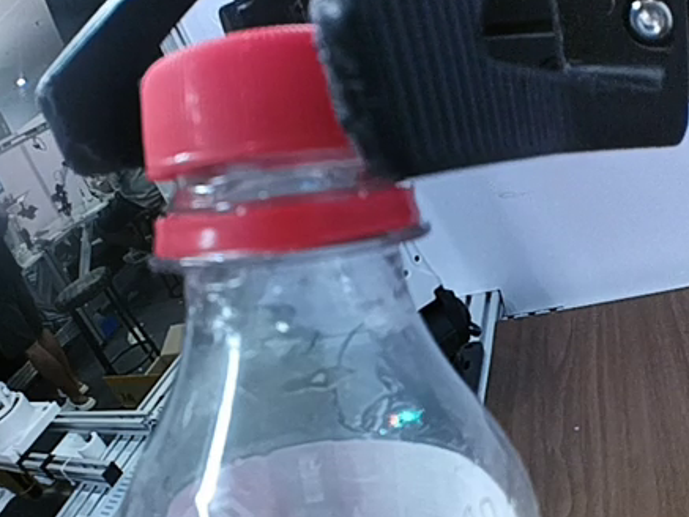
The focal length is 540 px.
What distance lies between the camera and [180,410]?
0.214 ft

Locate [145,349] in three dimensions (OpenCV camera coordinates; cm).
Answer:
(-107.9, 48.7, 274.6)

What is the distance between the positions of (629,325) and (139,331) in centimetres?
279.0

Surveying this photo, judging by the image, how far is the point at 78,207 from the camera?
345.4cm

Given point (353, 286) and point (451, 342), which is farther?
point (451, 342)

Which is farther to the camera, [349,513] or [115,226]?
[115,226]

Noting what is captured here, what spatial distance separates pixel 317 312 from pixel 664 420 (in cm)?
50.5

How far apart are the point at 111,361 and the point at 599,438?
2.848 m

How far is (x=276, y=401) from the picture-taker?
0.059 metres

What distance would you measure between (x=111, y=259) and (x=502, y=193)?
11.488 feet

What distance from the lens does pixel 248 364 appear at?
60 millimetres

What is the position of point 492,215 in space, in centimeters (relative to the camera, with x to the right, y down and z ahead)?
(19.1, -5.7, 67.5)

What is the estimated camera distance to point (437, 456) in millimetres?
60

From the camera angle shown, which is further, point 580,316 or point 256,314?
point 580,316

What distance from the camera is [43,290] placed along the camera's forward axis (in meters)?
3.141

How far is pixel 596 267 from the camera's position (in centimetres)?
65.1

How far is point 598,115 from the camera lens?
0.063 metres

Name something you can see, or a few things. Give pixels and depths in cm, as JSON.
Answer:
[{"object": "red label", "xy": [331, 497], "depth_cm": 5.6}]
